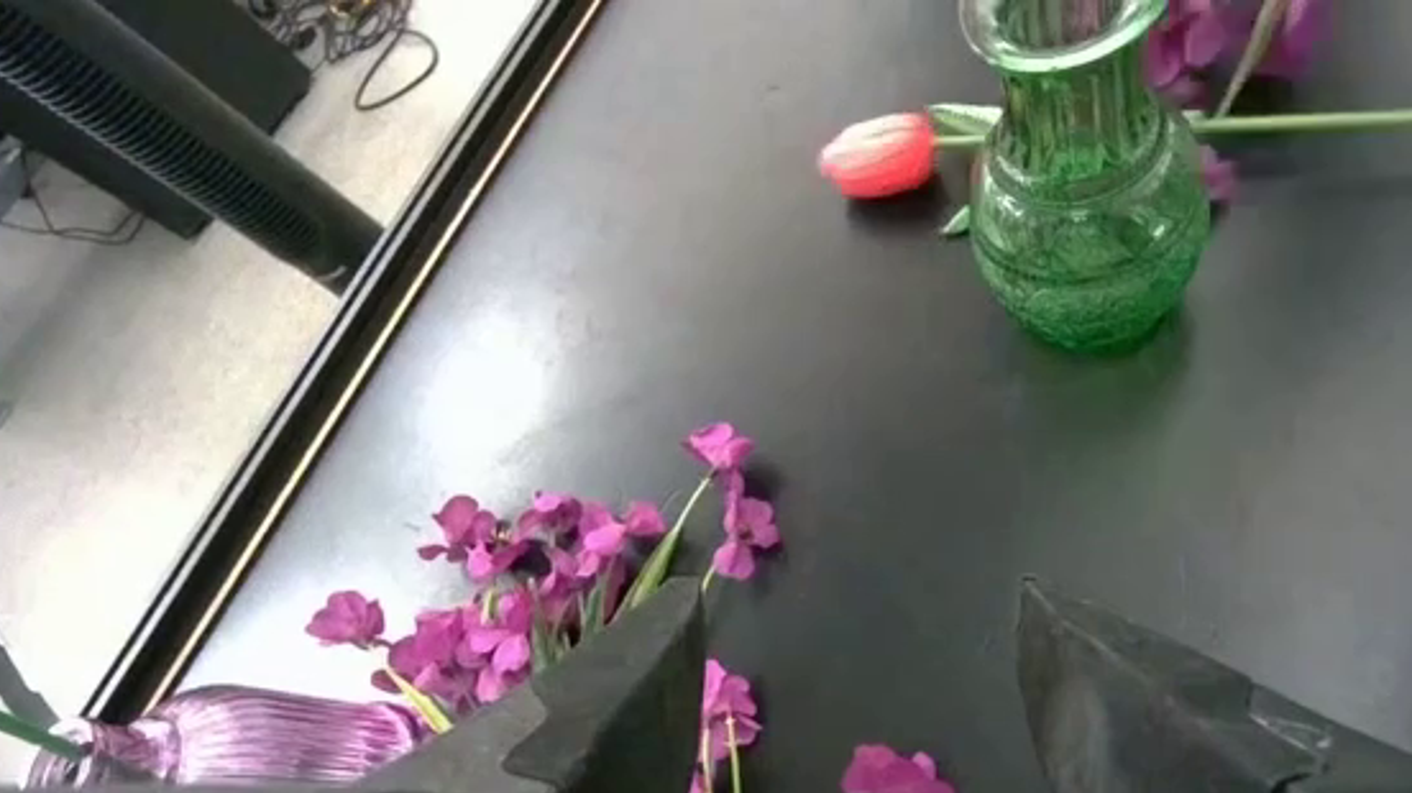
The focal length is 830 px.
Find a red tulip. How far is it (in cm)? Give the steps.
Location: (878, 154)
Edges: (819, 165), (933, 149)
Span in pixels = sqrt((933 - 819)^2 + (165 - 149)^2) = 115 px
Real span ≈ 4.8 cm
Distance = focal length * real span / span in pixels = 830 * 4.8 / 115 = 34.6 cm
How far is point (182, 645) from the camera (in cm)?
42.2
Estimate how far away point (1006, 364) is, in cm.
31.1
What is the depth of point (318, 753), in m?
0.28
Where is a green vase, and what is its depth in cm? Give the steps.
Location: (1090, 231)
Edges: (976, 177), (1198, 169)
Span in pixels = sqrt((1198 - 976)^2 + (177 - 169)^2) = 222 px
Real span ≈ 6.4 cm
Distance = focal length * real span / span in pixels = 830 * 6.4 / 222 = 23.9 cm
